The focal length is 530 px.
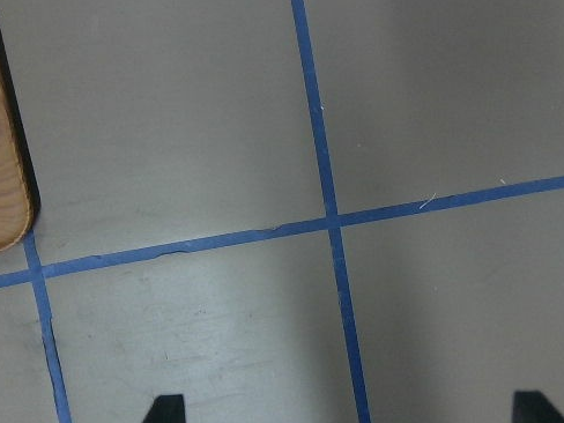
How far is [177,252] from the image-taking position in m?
0.437

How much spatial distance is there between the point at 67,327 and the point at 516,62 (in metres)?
0.423

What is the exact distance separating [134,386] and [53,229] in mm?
143

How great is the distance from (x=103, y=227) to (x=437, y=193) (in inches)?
10.72

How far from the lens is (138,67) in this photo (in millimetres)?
427

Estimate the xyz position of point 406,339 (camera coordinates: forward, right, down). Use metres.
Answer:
(0.443, 0.104, 0.107)

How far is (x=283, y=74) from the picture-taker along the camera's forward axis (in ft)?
1.405

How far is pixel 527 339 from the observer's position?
17.49 inches

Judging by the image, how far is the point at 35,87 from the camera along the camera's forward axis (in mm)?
428

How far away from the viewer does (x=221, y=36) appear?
0.426 m

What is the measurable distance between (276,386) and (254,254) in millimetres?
112

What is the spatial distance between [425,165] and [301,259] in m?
0.128

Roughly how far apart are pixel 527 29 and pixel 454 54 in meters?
0.064

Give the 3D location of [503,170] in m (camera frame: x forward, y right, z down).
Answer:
(0.434, 0.183, -0.034)

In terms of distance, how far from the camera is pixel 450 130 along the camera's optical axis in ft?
1.417

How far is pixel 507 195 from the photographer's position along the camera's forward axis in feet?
1.429

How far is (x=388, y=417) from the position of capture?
44.8cm

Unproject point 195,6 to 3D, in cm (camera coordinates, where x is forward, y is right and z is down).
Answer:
(42.4, -6.8, -16.2)
